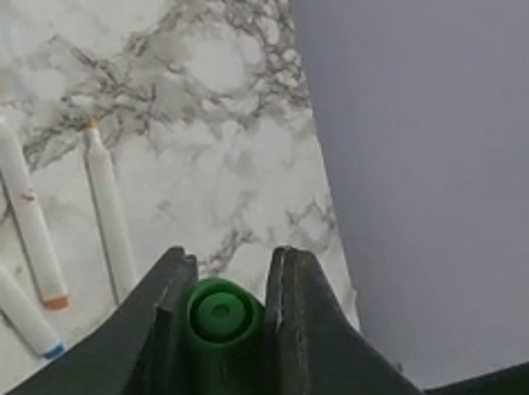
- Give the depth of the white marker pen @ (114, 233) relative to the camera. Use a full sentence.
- From the lens, the white marker pen @ (114, 233) is about 48.6cm away.
